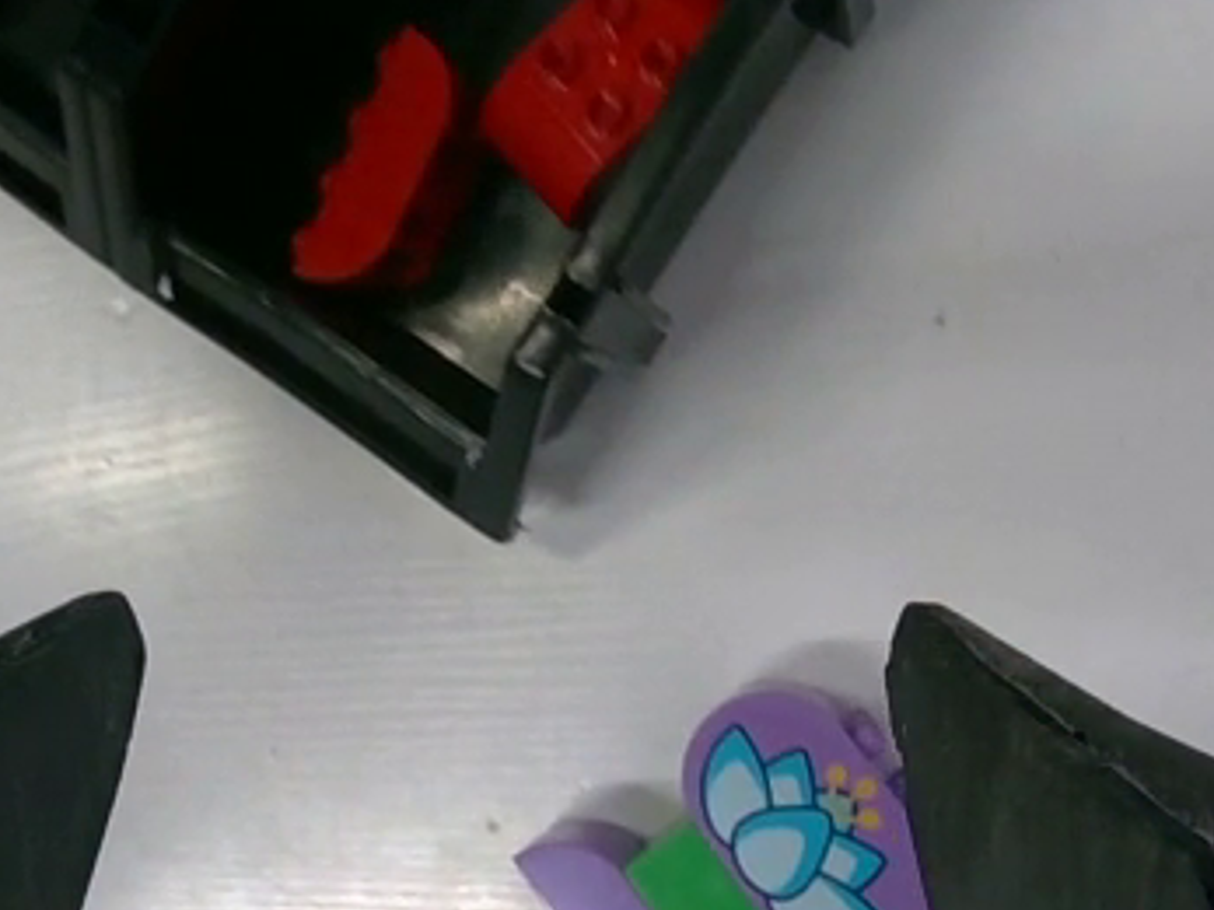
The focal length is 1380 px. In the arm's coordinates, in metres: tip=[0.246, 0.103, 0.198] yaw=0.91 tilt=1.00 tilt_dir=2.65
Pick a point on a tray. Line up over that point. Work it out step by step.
Tray: pixel (530, 418)
Going straight down, the gripper lands at: (746, 617)
Error right in the image ≈ -0.033 m
Error up in the image ≈ 0.040 m
Image right, in the arm's axes = (cos(yaw), sin(yaw)) = (cos(0.91), sin(0.91)) = (0.614, 0.790)
Image up, in the arm's axes = (-sin(yaw), cos(yaw)) = (-0.790, 0.614)
Move = error right · image right + error up · image up = -0.033 · (0.614, 0.790) + 0.040 · (-0.790, 0.614) = (-0.052, -0.002) m
New position = tip + move = (0.246, 0.103) + (-0.052, -0.002) = (0.194, 0.101) m
Length of the move = √((-0.052)² + (-0.002)²) = 0.052 m
Lined up before moving (within 0.02 m)? 0.052 ≥ 0.02, so no
